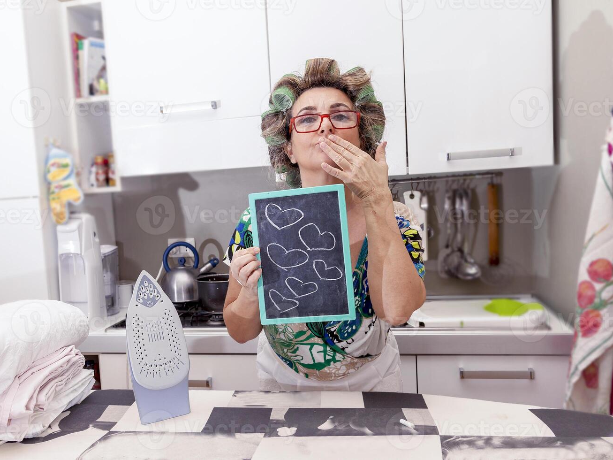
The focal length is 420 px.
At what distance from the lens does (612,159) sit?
690 millimetres

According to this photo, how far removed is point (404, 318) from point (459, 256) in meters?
0.81

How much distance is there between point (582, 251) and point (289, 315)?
1.98ft

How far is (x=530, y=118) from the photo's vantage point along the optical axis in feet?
3.78

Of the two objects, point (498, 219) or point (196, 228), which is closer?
point (196, 228)

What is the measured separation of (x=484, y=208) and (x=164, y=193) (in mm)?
1040

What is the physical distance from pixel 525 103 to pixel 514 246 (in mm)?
505

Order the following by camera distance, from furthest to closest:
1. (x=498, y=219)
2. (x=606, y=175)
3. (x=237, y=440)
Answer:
(x=498, y=219) > (x=606, y=175) > (x=237, y=440)

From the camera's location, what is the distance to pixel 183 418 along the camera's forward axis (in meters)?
0.66

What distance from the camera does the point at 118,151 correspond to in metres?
1.20

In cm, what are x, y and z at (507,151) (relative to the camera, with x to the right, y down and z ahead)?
(57, -22, 118)

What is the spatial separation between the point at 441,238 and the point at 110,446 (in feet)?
3.94

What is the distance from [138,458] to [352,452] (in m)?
0.29

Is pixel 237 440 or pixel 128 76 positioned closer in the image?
pixel 237 440

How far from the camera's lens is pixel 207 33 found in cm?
114

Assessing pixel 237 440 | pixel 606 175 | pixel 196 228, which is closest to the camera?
pixel 237 440

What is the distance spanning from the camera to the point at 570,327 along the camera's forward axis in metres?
1.02

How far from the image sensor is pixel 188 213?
3.74 ft

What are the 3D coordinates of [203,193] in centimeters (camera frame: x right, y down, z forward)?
(-28, -10, 115)

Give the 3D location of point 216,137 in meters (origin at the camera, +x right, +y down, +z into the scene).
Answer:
(-0.24, -0.25, 1.13)

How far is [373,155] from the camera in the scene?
0.82 m

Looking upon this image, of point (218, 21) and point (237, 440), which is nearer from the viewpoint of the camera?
point (237, 440)

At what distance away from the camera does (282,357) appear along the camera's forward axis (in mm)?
919
